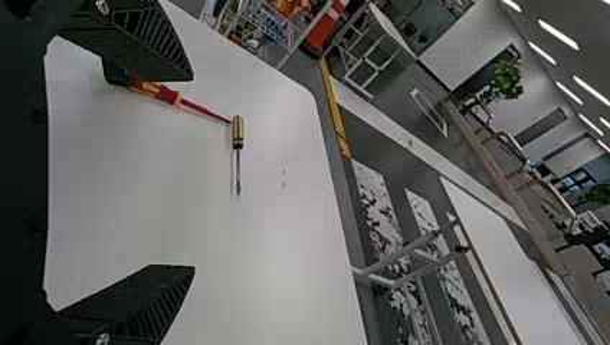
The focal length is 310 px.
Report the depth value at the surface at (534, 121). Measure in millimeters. About 8087 mm
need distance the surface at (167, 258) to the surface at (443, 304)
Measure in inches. About 89.5 in
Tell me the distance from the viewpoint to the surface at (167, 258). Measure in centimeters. About 36.2 cm
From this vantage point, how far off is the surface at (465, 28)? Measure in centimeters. About 768.4 cm
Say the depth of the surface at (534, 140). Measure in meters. About 8.228 m
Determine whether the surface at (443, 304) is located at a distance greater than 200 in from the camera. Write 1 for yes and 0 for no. 0
